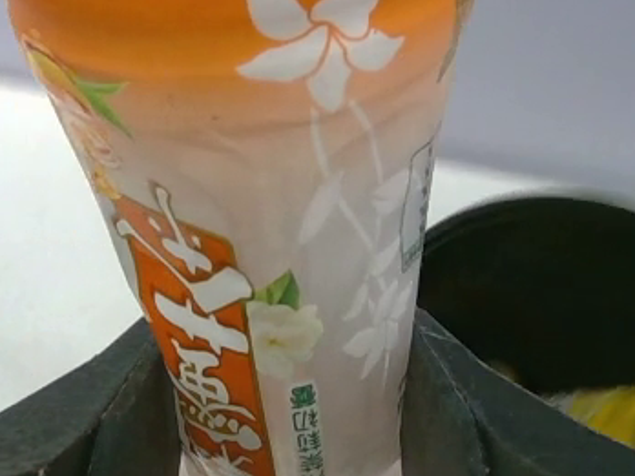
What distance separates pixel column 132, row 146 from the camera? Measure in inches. The depth is 3.2 in.
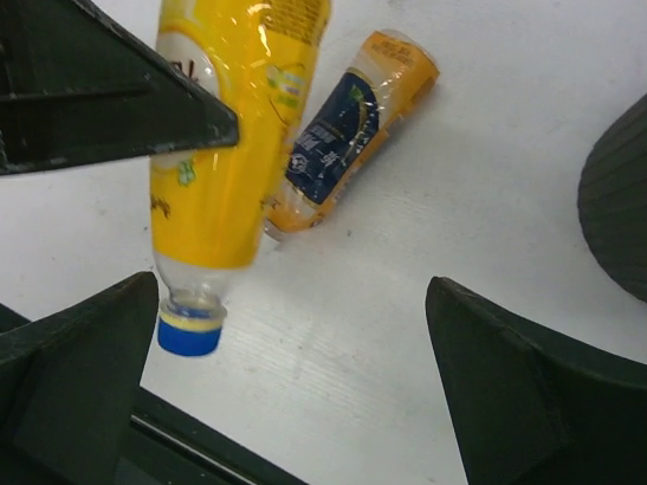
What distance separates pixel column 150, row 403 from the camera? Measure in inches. The depth is 17.8 in.
